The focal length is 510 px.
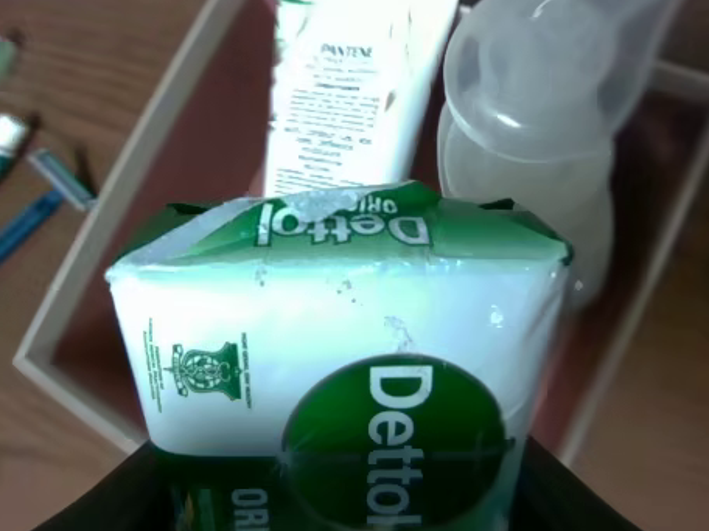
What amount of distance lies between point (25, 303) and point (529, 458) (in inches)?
12.88

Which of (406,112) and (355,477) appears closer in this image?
(355,477)

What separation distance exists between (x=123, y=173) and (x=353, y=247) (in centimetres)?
17.1

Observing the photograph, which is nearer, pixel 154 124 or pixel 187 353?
pixel 187 353

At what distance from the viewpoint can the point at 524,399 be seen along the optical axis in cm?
6.3

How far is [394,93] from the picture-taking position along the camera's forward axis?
6.93 inches

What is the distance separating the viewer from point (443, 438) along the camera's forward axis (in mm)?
64

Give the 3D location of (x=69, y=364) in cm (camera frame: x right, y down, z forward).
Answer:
(-11.9, 4.1, 20.6)

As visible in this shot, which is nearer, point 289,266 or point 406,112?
point 289,266

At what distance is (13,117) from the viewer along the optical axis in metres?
0.339

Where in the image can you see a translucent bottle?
(535, 132)

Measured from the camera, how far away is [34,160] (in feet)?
0.976

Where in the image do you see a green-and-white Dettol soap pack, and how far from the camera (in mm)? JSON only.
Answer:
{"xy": [339, 350], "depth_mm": 60}

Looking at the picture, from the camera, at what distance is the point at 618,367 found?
0.226 m

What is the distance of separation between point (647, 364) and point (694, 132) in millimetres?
110

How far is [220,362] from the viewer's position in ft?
0.198

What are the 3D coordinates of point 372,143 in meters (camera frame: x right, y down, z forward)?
(0.006, -0.043, 0.179)

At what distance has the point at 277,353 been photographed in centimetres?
6.0

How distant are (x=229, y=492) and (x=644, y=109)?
0.574 ft
